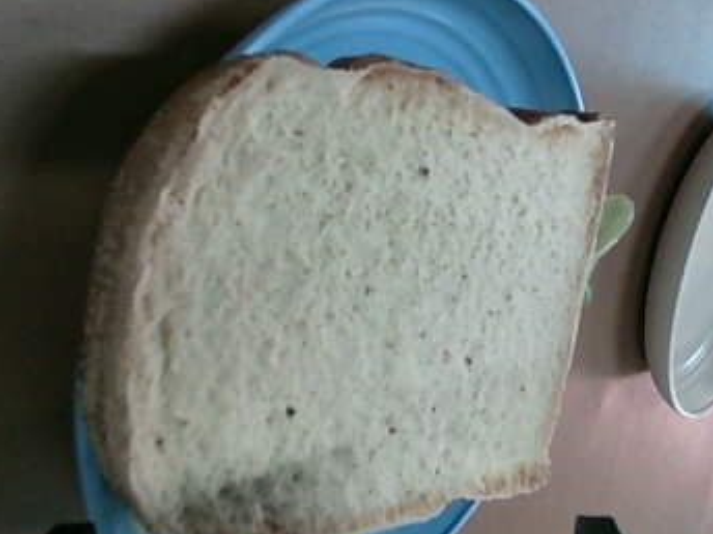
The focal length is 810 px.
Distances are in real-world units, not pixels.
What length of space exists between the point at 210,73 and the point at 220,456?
0.073 m

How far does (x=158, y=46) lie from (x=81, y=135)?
0.027 metres

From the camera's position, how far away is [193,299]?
0.145 metres

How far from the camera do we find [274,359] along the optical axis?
0.160 meters

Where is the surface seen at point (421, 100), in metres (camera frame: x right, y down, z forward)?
(0.014, -0.035, 0.167)

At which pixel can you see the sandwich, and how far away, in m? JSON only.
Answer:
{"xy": [345, 309], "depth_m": 0.167}

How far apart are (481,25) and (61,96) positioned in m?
0.123

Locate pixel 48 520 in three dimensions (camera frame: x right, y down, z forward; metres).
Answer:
(-0.074, 0.061, 0.198)

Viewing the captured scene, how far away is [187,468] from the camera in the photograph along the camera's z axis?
0.153 meters

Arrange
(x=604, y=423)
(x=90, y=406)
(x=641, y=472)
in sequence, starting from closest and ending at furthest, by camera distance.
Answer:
(x=90, y=406), (x=604, y=423), (x=641, y=472)

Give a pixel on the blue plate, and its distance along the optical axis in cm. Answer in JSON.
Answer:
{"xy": [428, 9], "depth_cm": 21.7}

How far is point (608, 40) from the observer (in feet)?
1.068

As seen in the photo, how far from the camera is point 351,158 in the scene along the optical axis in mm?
159

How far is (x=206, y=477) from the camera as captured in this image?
0.157m

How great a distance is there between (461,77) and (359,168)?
0.327 ft

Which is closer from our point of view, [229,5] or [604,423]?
[229,5]

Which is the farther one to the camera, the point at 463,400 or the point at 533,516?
the point at 533,516

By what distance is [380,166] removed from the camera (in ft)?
0.538

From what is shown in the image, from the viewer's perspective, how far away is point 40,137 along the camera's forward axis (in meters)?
0.168
